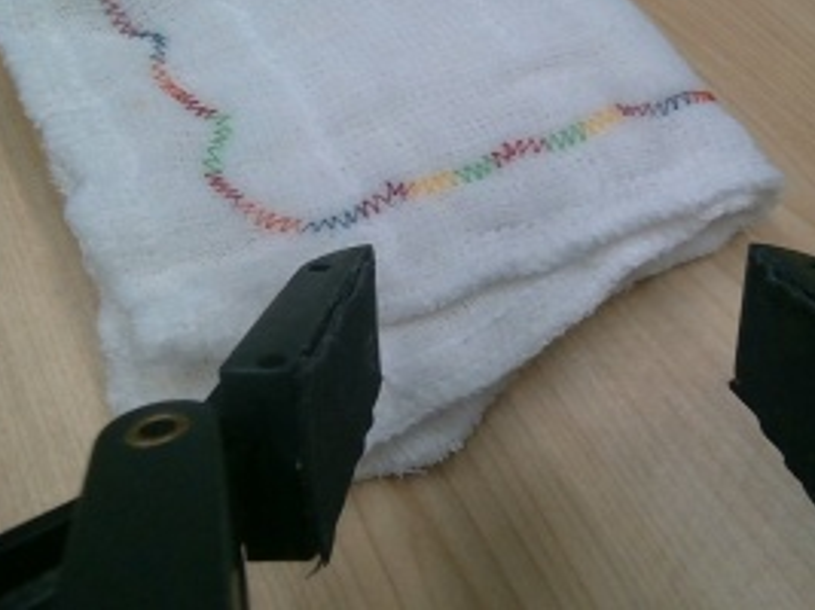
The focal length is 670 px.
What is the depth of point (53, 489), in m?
0.126
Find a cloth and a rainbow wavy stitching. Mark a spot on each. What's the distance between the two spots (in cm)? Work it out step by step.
Cloth: at (361, 68), depth ≈ 15.4 cm
Rainbow wavy stitching: at (398, 190), depth ≈ 14.2 cm
Offset across the image ≈ 3.1 cm
Depth offset = 15.4 − 14.2 = 1.2 cm
Distance = √(offset across the image² + depth offset²) = √(3.1² + 1.2²) = 3.3 cm
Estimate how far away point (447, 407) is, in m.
0.133
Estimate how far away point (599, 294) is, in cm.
14.3
